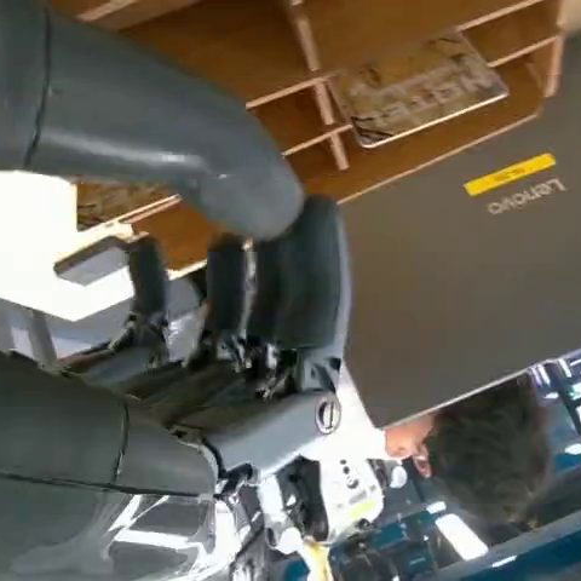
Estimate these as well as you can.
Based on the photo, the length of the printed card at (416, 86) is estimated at 5.6cm.
